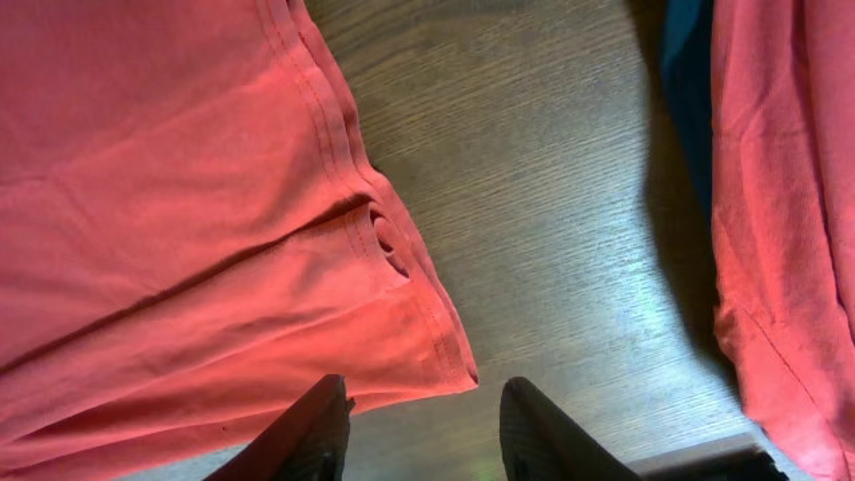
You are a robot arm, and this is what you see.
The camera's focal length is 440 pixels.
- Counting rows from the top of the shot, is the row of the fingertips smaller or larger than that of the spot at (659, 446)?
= smaller
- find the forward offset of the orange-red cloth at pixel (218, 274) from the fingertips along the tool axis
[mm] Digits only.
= 142
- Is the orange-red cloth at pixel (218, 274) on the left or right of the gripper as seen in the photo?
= left
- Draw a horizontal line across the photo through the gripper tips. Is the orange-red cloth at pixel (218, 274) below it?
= no
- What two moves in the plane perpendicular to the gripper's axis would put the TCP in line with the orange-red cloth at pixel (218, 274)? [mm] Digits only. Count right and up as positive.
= [-118, -49]
